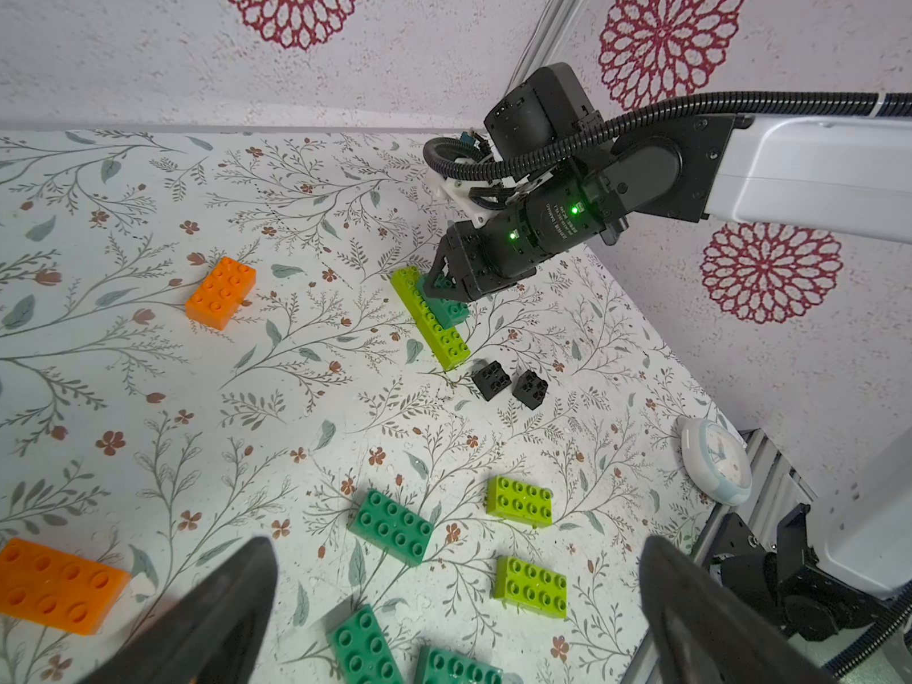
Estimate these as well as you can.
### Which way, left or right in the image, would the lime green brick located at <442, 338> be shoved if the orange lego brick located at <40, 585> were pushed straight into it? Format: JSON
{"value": "right"}

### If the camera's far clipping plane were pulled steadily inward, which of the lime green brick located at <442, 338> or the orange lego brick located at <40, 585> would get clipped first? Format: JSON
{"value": "the lime green brick"}

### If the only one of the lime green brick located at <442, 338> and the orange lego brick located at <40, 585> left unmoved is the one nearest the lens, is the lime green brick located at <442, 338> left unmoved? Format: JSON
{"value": "no"}

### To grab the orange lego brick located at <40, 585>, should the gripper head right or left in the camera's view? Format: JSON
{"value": "left"}

